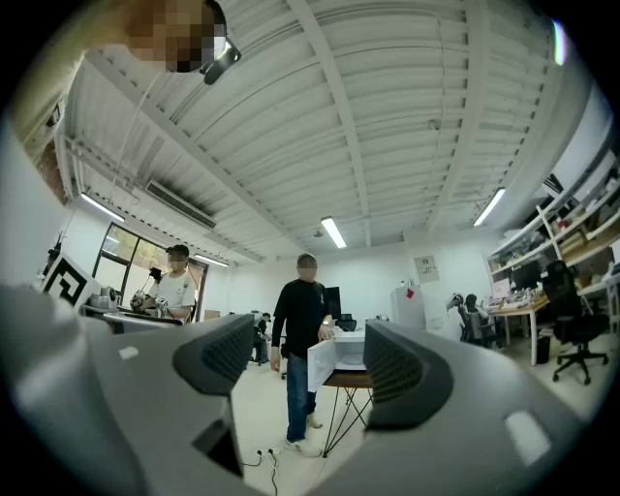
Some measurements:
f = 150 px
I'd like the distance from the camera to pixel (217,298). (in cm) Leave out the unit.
462.1
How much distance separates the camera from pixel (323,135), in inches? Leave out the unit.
64.0
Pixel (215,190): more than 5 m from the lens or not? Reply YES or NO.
NO
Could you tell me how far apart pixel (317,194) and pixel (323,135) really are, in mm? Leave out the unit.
1019
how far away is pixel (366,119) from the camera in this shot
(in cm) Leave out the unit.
142.0
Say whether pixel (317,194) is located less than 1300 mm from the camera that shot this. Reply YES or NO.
NO
